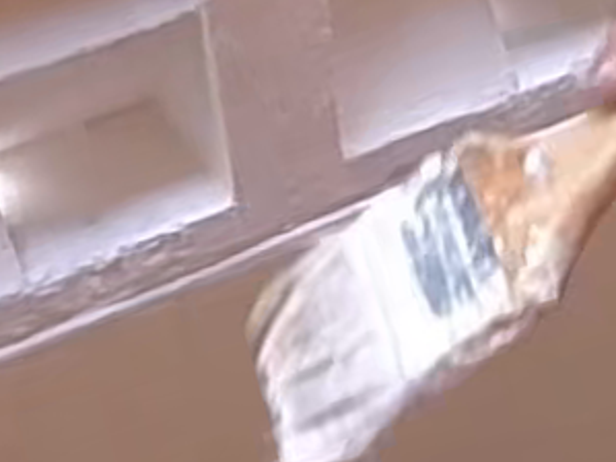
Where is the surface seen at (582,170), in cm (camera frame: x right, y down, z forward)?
(5.8, -1.3, 31.4)

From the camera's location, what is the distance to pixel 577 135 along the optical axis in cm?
31.6

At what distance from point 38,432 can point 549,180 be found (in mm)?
571

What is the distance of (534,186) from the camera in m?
0.321

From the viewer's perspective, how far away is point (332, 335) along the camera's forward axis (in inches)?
13.75

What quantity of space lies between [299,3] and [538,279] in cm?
21.2

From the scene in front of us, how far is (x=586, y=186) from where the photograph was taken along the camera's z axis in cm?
31.3

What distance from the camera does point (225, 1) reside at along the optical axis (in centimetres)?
48.8

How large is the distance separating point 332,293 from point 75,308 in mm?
204

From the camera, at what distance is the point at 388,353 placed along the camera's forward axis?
33.8 centimetres

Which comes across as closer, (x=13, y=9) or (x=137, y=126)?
(x=13, y=9)

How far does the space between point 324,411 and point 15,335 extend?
0.688 ft

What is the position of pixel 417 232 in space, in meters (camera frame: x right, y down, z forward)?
(0.025, 0.000, 0.341)

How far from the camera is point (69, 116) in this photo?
0.562 metres

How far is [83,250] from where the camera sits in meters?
0.530

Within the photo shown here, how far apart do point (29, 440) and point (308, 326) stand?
20.20 inches

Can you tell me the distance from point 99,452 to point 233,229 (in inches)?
13.50

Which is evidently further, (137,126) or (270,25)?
(137,126)

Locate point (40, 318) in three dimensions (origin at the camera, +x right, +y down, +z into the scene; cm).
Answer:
(-9.4, 3.1, 53.0)

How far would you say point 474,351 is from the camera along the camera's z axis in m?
0.324
